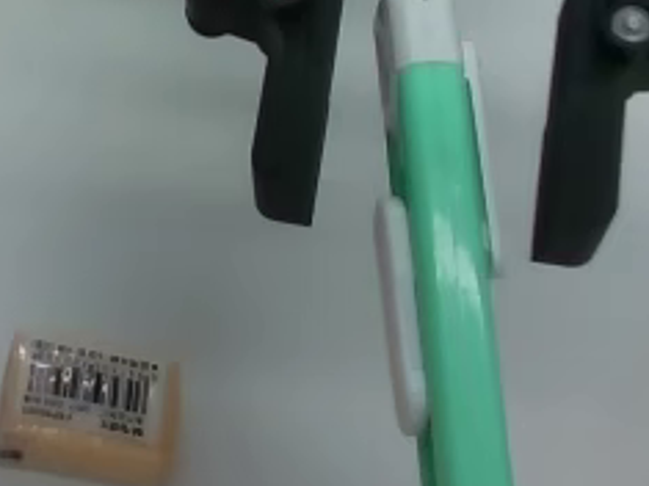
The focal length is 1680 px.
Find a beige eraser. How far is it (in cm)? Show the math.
Pixel: (86, 410)
Edges: (0, 393), (174, 425)
Size in the image = sqrt((174 - 0)^2 + (425 - 393)^2) = 177 px
True size ≈ 3.3 cm
Depth = focal length * true size / size in the image = 1680 * 3.3 / 177 = 31.3 cm
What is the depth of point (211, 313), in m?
0.344
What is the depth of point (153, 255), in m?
0.351
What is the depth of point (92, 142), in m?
0.368
